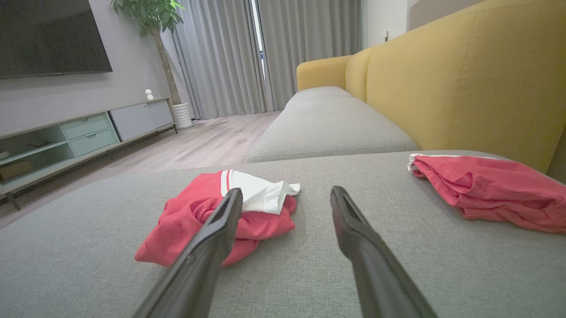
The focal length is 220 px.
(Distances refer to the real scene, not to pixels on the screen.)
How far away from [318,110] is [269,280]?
99.7 cm

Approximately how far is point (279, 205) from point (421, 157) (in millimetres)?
236

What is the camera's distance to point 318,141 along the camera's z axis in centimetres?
69.9

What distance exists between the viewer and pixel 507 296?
6.79 inches

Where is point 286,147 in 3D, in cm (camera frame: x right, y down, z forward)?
(1.2, -9.5, 70.8)

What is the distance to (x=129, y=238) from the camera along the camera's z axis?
30.6cm

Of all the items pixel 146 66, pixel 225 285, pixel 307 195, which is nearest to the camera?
pixel 225 285

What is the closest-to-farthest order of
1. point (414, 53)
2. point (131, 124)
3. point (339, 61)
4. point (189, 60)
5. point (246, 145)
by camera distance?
point (414, 53)
point (246, 145)
point (131, 124)
point (339, 61)
point (189, 60)

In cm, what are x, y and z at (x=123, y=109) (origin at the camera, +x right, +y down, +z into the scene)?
(-165.9, -69.4, 222.6)

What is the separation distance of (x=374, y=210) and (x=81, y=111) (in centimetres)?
297.1

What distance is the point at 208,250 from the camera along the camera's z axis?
0.240 feet

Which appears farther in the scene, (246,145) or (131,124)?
(131,124)

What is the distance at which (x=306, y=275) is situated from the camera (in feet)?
0.717

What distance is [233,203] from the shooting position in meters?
0.095

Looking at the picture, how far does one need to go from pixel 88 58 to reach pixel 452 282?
319.9cm

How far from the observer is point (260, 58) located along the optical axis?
3542 millimetres

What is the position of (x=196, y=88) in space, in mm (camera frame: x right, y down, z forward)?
(-1555, -1581, 3874)

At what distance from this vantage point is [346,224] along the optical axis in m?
0.083

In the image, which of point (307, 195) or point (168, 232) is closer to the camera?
point (168, 232)

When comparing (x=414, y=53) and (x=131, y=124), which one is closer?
(x=414, y=53)

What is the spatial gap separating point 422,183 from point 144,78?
3.677m

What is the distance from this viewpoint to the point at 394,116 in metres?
0.916

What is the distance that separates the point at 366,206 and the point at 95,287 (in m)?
0.346
